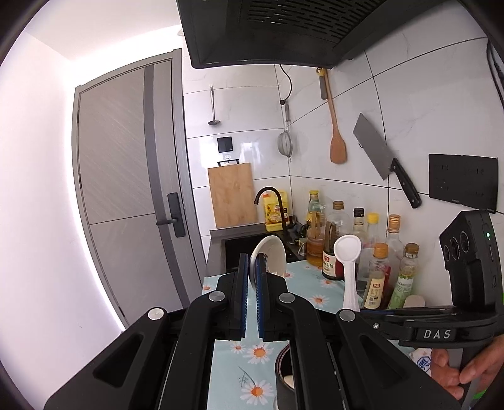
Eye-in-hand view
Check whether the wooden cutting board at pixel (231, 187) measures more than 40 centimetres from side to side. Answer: no
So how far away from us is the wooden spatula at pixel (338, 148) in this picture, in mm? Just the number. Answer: 602
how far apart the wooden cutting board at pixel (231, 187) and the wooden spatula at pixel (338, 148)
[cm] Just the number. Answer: 68.6
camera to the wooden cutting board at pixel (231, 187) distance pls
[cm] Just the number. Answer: 113.9
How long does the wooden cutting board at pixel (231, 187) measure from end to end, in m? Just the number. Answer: 0.361
